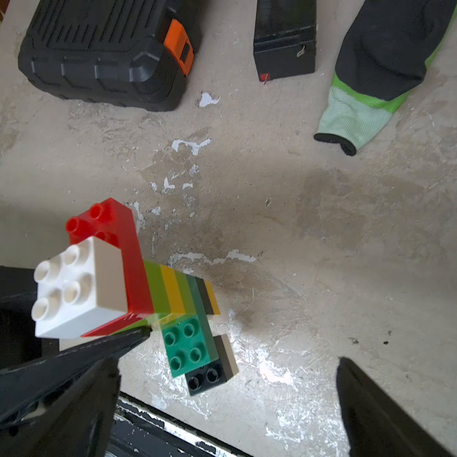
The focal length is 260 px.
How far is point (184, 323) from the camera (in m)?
0.192
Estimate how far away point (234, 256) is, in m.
0.310
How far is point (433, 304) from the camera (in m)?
0.241
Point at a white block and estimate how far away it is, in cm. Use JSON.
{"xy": [80, 278], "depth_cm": 11.0}
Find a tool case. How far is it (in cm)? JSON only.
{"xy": [111, 51], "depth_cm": 33.0}
